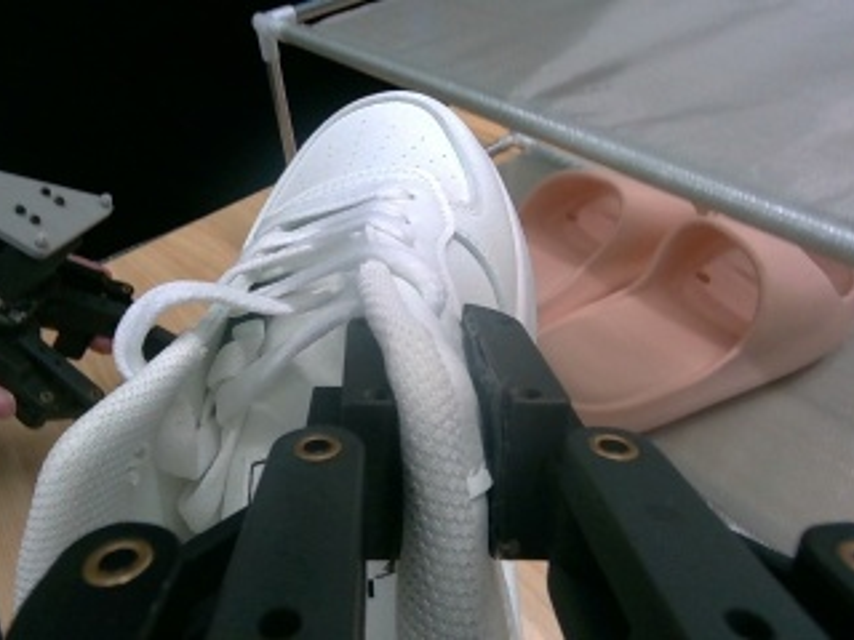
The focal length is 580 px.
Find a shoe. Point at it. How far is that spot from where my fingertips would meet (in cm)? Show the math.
Where the fingertips would meet: at (426, 353), depth: about 11.2 cm
Shoe: at (681, 345), depth: about 35.4 cm
Ahead = object depth - fingertip depth = 35.4 - 11.2 = 24.2 cm
Right of the fingertips: about 17.6 cm
Down from the fingertips: about 0.9 cm
Total distance = sqrt(ahead^2 + right^2 + down^2) = sqrt(24.2^2 + 17.6^2 + 0.9^2) = 29.9 cm
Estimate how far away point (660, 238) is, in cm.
40.0
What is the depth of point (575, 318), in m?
0.375
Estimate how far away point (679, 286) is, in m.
0.395
